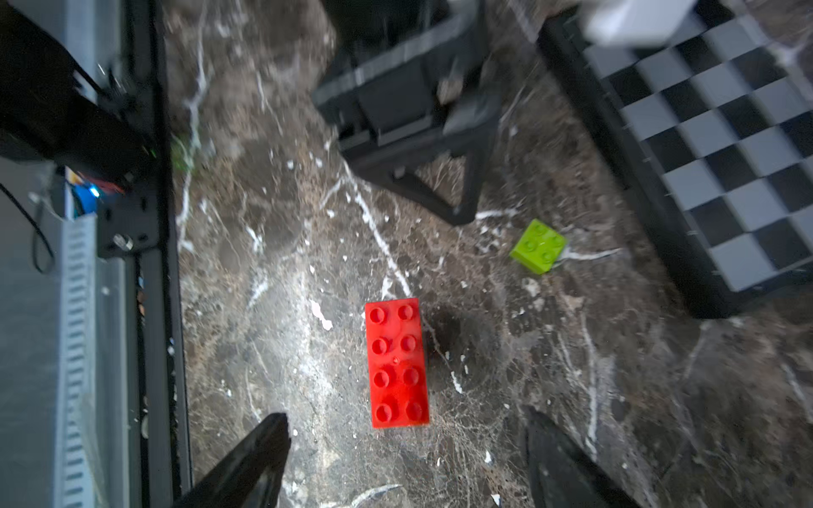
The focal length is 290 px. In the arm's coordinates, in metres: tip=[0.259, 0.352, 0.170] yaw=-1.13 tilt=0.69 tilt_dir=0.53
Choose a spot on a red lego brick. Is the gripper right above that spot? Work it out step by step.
Red lego brick: at (396, 360)
Where the gripper would land: (412, 388)
Gap right in the picture ≈ -0.009 m
Gap up in the picture ≈ 0.013 m
Picture right, in the arm's axes = (cos(yaw), sin(yaw)) = (cos(-1.13), sin(-1.13)) = (0.427, -0.904)
Picture up, in the arm's axes = (-sin(yaw), cos(yaw)) = (0.904, 0.427)
Move = gap right × picture right + gap up × picture up = -0.009 × (0.427, -0.904) + 0.013 × (0.904, 0.427) = (0.008, 0.014) m
Target = tip + move = (0.259, 0.352) + (0.008, 0.014) = (0.267, 0.366) m
Distance to move = √(0.008² + 0.014²) = 0.016 m
Lined up (within 0.02 m)? 0.016 < 0.02, so yes
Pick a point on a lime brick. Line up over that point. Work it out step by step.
Lime brick: at (540, 246)
Where the gripper would land: (412, 388)
Gap right in the picture ≈ 0.104 m
Gap up in the picture ≈ 0.095 m
Picture right, in the arm's axes = (cos(yaw), sin(yaw)) = (cos(-1.13), sin(-1.13)) = (0.427, -0.904)
Picture up, in the arm's axes = (-sin(yaw), cos(yaw)) = (0.904, 0.427)
Move = gap right × picture right + gap up × picture up = 0.104 × (0.427, -0.904) + 0.095 × (0.904, 0.427) = (0.130, -0.053) m
Target = tip + move = (0.259, 0.352) + (0.130, -0.053) = (0.389, 0.299) m
Distance to move = √(0.130² + (-0.053)²) = 0.140 m
Lined up before moving (within 0.02 m)? 0.140 ≥ 0.02, so no
